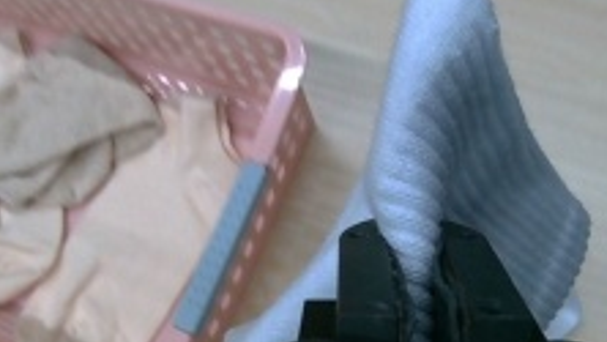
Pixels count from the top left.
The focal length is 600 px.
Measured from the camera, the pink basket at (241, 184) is 26.4cm away.
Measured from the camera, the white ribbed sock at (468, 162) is 12.8cm away.
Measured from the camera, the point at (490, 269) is 8.4cm away.
